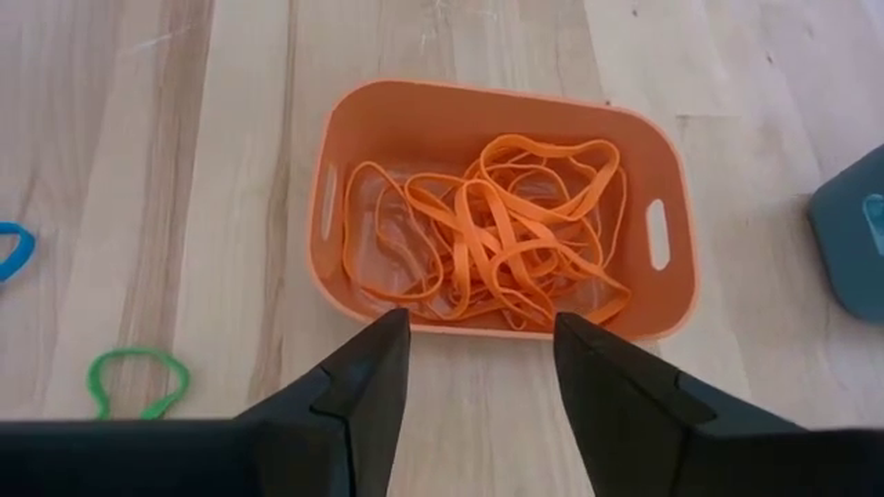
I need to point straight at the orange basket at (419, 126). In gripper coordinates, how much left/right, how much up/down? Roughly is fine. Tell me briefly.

Go 0.02 meters to the left and 0.04 meters up.

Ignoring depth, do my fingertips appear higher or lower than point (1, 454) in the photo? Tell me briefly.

The fingertips are higher in the photo.

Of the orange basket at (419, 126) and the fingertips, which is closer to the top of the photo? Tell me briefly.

The orange basket at (419, 126) is closer to the top edge than the fingertips.

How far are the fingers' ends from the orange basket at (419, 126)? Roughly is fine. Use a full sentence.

The orange basket at (419, 126) sits 0.13 meters from the gripper's fingertips.

